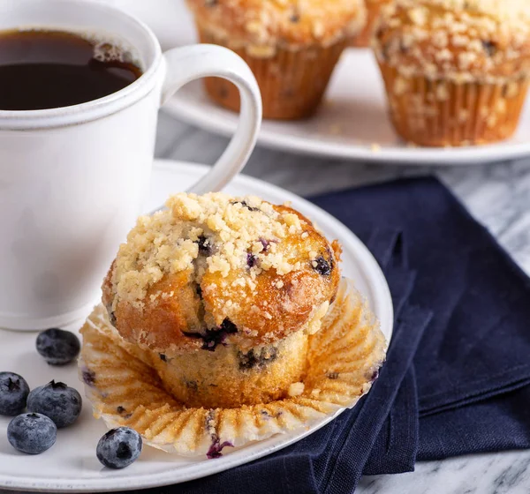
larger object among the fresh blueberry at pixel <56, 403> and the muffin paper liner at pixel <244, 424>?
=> The muffin paper liner
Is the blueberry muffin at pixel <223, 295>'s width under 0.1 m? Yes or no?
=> Yes
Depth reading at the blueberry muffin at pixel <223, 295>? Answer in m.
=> 0.395 m
